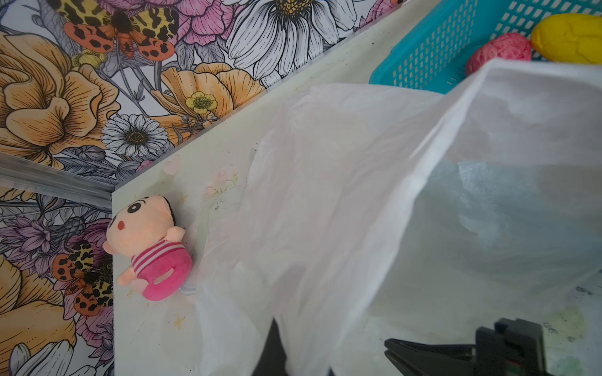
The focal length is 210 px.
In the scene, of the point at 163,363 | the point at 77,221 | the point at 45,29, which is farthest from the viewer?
the point at 77,221

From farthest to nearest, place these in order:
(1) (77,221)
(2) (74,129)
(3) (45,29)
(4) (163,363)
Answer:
(1) (77,221) > (2) (74,129) > (4) (163,363) > (3) (45,29)

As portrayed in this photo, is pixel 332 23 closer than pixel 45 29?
No

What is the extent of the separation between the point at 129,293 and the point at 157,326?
0.316 feet

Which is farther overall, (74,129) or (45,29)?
(74,129)

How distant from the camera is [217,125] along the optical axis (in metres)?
0.501

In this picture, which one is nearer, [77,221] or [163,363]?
[163,363]

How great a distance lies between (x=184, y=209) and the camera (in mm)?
449

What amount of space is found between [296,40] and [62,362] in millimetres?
711

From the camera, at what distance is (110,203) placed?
560 mm

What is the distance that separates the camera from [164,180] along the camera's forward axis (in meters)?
0.494

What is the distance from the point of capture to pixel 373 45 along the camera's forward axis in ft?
1.430

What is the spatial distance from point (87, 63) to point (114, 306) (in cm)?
42.6

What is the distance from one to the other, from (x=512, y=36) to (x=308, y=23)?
1.059 ft

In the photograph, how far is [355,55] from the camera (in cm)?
44.3

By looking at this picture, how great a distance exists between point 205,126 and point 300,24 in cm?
30.5

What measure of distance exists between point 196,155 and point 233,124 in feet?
0.351

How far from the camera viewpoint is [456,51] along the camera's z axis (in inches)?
13.99

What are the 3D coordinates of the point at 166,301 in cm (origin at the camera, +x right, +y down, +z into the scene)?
(-24.1, 21.0, 39.6)

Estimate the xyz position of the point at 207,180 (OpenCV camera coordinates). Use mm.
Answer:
(-187, -3, 456)

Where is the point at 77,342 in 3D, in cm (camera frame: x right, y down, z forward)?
(-40.8, 28.4, 39.6)

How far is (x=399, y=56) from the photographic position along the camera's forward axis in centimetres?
29.0

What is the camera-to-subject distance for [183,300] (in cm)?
38.6
